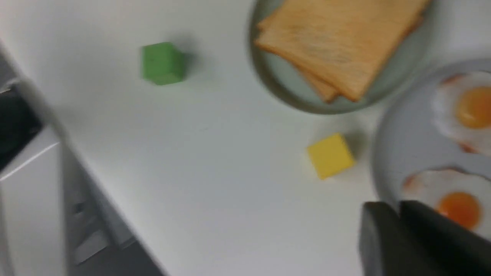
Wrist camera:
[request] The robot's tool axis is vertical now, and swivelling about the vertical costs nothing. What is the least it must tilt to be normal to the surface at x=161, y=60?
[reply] 2 degrees
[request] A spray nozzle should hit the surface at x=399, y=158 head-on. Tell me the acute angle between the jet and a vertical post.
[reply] 2 degrees
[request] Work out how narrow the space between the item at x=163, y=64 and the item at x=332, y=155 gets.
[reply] 166 mm
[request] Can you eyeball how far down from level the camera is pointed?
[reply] 74 degrees
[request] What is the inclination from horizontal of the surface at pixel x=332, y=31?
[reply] 8 degrees
